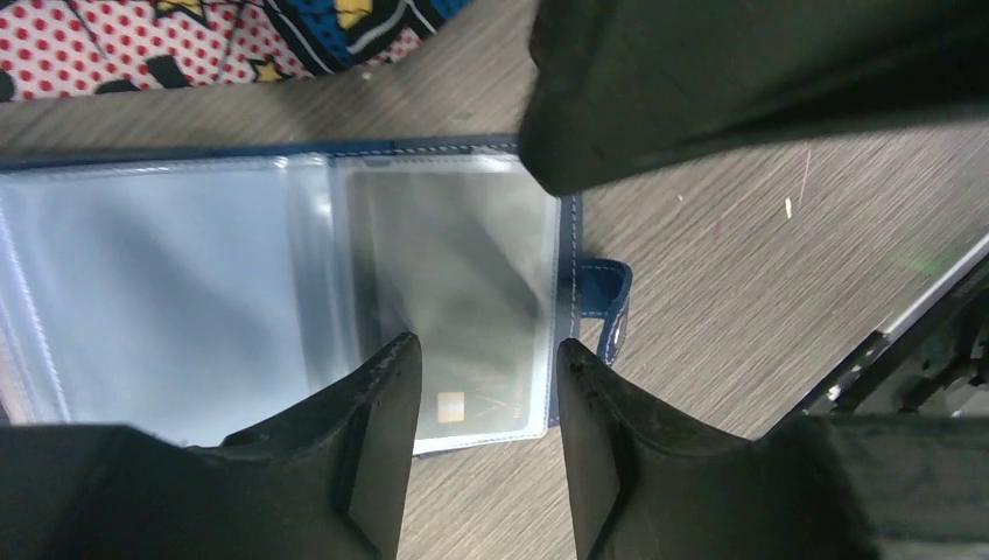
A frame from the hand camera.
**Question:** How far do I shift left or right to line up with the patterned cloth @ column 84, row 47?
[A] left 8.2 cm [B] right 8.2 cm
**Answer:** A

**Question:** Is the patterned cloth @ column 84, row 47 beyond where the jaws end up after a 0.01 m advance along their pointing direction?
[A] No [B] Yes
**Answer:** B

